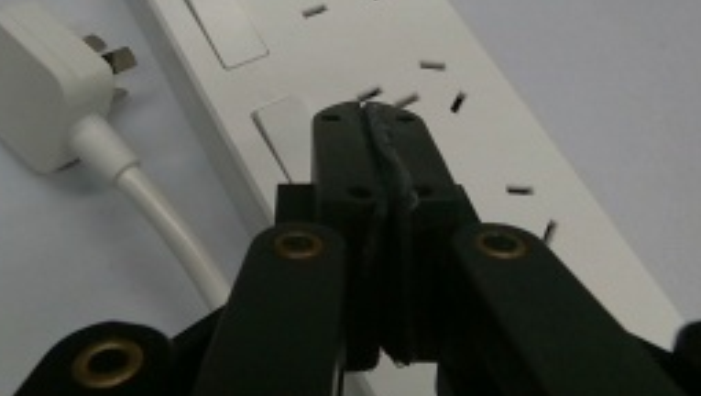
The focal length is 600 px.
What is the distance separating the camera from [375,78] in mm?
170

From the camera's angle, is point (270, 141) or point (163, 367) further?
point (270, 141)

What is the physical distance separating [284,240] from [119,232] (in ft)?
0.343

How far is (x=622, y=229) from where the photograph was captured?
0.662ft

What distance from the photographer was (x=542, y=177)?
6.71 inches

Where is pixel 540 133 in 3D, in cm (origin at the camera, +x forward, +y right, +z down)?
(17.6, 5.5, -1.9)

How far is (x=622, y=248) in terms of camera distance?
16.7cm

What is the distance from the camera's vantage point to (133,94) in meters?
0.178

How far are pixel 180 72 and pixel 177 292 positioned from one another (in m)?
0.061

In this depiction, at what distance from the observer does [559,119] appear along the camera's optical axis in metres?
0.212

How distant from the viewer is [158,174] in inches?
6.75

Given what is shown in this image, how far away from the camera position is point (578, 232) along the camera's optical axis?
166 millimetres

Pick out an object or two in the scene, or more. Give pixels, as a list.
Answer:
- white cable (155,213)

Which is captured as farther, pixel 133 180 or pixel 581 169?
pixel 581 169

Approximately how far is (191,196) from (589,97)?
14.5 cm

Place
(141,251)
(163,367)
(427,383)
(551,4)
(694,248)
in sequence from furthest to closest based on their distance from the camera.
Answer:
1. (551,4)
2. (694,248)
3. (141,251)
4. (427,383)
5. (163,367)

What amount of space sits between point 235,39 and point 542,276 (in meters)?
0.120

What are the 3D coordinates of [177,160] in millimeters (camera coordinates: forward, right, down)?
(174, -51, -11)
